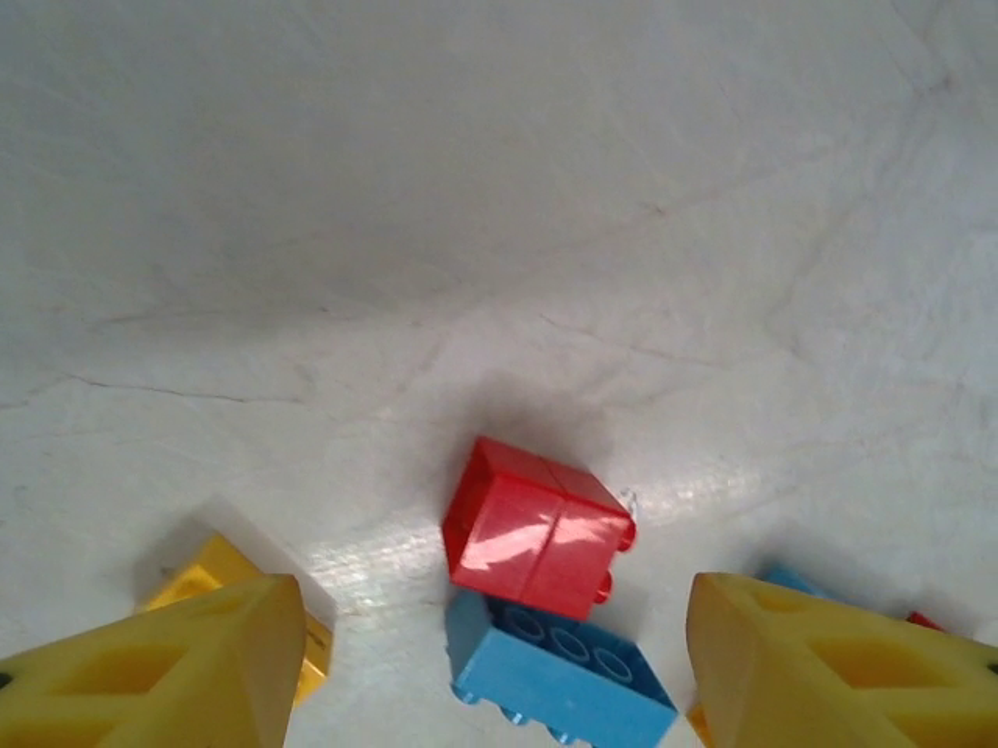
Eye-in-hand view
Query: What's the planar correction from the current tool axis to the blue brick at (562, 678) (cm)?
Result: You'd move 1.9 cm to the right and 7.2 cm down.
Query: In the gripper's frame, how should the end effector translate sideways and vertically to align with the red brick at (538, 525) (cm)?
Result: The alignment correction needed for the red brick at (538, 525) in the gripper's own frame is 1.1 cm to the right and 2.8 cm down.
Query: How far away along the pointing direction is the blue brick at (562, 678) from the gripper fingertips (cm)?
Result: 4.3 cm along the approach axis.
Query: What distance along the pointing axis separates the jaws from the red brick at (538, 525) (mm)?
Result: Around 53 mm to go.
